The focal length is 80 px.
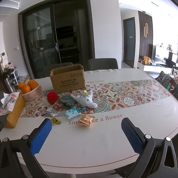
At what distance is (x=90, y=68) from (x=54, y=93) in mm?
563

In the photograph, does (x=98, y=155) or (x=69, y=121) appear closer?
(x=98, y=155)

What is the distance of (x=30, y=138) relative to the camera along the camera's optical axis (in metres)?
0.056

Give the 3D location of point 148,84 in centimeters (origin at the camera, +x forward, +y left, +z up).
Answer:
(63.2, -54.1, 4.9)

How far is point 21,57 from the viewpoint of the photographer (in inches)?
53.51

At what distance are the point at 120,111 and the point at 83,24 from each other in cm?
182.1

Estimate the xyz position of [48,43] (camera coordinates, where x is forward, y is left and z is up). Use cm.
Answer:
(143.3, 82.8, 97.8)

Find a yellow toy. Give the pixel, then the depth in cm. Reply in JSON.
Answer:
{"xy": [56, 121], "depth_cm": 37.7}

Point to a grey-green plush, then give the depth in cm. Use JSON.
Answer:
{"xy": [68, 101], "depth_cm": 45.1}

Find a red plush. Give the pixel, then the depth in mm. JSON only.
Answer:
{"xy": [52, 97], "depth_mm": 487}

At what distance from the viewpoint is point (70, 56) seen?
71.84 inches

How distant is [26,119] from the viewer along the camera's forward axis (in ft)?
1.290

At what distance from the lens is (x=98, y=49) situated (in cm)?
155.7

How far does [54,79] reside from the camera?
1.739 ft

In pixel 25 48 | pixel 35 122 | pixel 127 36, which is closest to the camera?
pixel 35 122

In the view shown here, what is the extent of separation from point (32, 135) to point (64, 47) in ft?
6.427

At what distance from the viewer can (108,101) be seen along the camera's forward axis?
0.497 m

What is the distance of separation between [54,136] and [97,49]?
5.335 feet

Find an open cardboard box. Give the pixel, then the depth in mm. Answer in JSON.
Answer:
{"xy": [68, 79], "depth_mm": 559}

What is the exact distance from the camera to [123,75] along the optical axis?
2.564ft

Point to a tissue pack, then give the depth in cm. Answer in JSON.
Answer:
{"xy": [73, 114], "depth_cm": 39.6}

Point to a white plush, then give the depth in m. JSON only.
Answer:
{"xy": [86, 99], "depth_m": 0.453}

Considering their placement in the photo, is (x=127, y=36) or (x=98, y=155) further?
(x=127, y=36)
